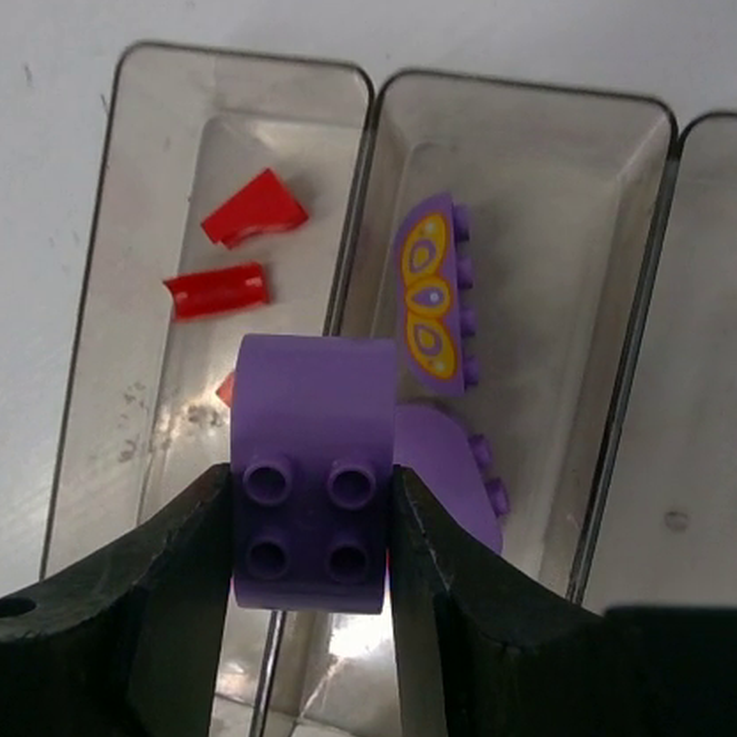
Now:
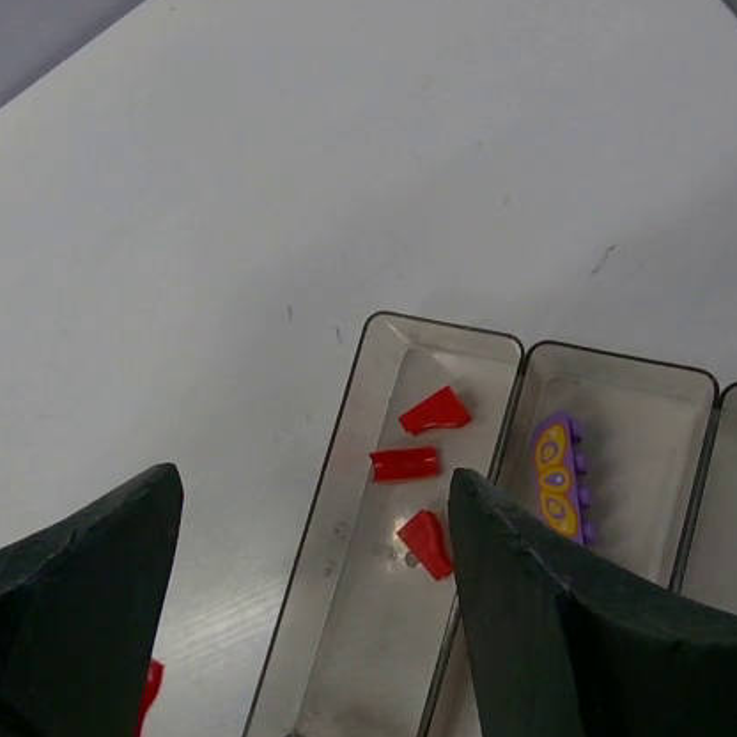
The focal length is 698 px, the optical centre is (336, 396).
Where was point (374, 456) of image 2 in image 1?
[173, 283]
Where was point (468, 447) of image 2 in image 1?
[307, 258]
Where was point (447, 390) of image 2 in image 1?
[269, 175]
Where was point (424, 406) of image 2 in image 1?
[237, 202]
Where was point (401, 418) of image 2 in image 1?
[205, 223]
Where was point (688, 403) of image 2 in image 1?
[611, 166]
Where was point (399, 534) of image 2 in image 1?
[220, 391]
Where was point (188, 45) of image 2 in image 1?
out of view
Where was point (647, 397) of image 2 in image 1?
[555, 162]
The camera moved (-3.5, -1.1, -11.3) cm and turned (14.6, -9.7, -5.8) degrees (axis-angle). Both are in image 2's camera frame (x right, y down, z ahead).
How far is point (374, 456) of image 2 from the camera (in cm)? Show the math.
Same point in image 1: (173, 283)
Lens distortion: small
Corrected for the turn = (173, 283) rotated by (-14.6, 9.7, 5.8) degrees = (298, 453)
Shift in x = 298 - 374 = -76 px
Pixels from centre = 298 - 336 = -38 px
Depth = (focal length × move right - pixels from centre × move ahead) / shift = (698 × (-3.5) - (-38) × (-11.3)) / (-76) = (-2443 - 429.4) / (-76) = -2872.4 / (-76) = 37.8 cm
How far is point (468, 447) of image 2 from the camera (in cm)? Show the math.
Same point in image 1: (307, 258)
Lens distortion: small
Corrected for the turn = (307, 258) rotated by (-14.6, 9.7, 5.8) degrees = (431, 441)
Shift in x = 431 - 468 = -37 px
Pixels from centre = 431 - 336 = 95 px
Depth = (focal length × move right - pixels from centre × move ahead) / shift = (698 × (-3.5) - 95 × (-11.3)) / (-37) = (-2443 - (-1073.5)) / (-37) = -1369.5 / (-37) = 37.0 cm
